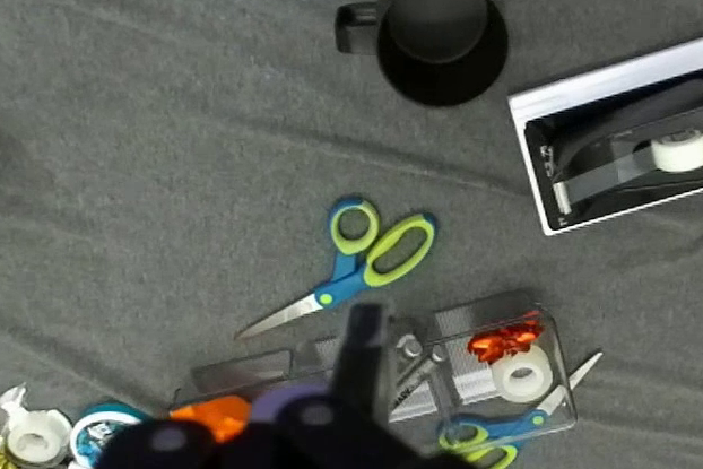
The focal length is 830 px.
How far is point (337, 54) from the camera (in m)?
0.609
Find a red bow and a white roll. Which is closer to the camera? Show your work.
Red bow: at (501, 342), depth: about 72.1 cm
White roll: at (682, 150), depth: about 58.5 cm
Comparison: 58.5 < 72.1
Closer: white roll
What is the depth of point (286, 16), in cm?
59.3
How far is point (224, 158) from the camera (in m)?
0.646
